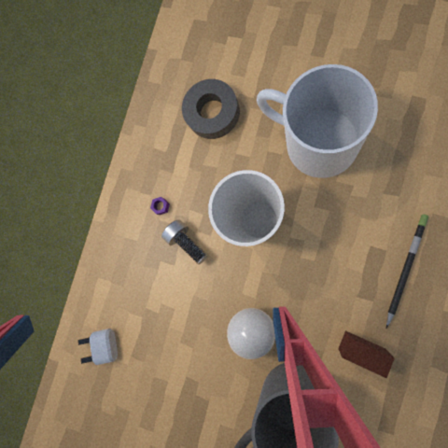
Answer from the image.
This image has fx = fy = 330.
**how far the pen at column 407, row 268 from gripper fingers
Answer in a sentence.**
The Euclidean distance from the gripper fingertips to the pen at column 407, row 268 is 30 cm.

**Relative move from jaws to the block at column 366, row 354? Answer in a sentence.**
The end effector reaches the block at column 366, row 354 with its fingertips after moving 16 cm to the right, 16 cm down and 14 cm forward.

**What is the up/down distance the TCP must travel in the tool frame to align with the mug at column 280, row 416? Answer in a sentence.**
On the wrist cam picture, the mug at column 280, row 416 is away from where the fingers aim, vertically, by 24 cm down.

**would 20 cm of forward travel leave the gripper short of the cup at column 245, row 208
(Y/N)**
Y.

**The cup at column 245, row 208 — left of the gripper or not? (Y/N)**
N.

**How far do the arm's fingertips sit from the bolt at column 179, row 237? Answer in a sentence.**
The bolt at column 179, row 237 is located 25 cm from the end effector's fingertips.

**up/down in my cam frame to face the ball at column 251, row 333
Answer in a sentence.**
In image space, the end effector points at the ball at column 251, row 333 after moving down.

